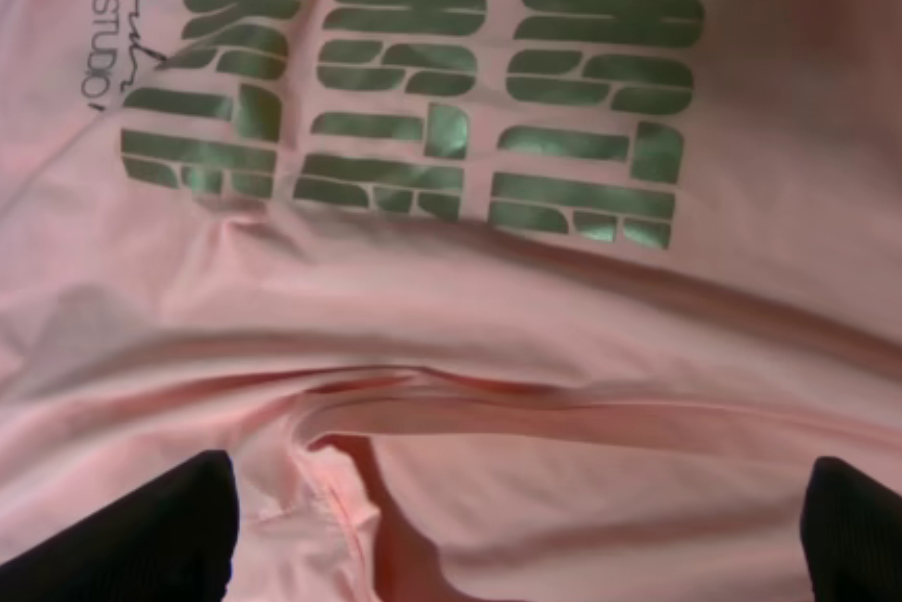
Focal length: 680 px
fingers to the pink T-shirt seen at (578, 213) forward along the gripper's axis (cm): 15
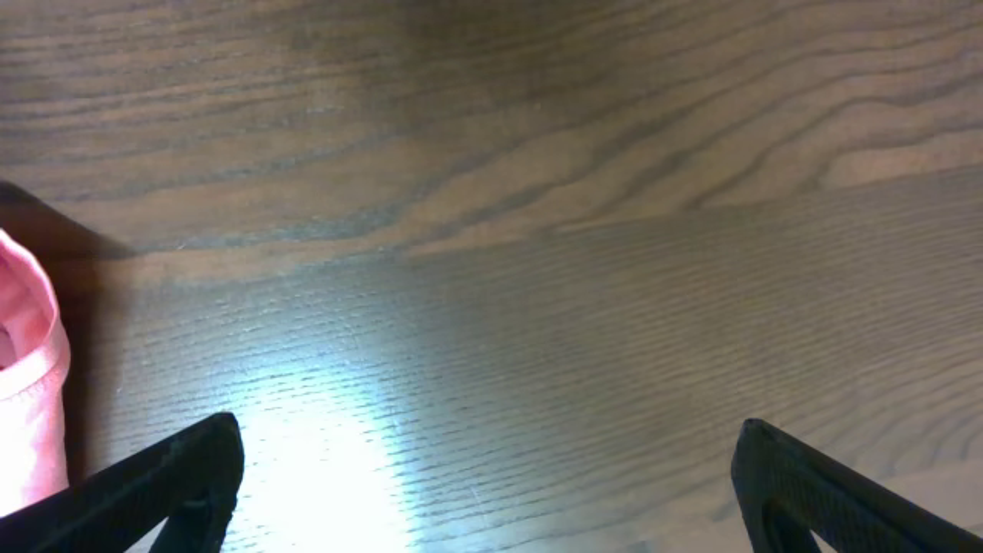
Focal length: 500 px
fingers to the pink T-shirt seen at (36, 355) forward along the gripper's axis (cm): 9
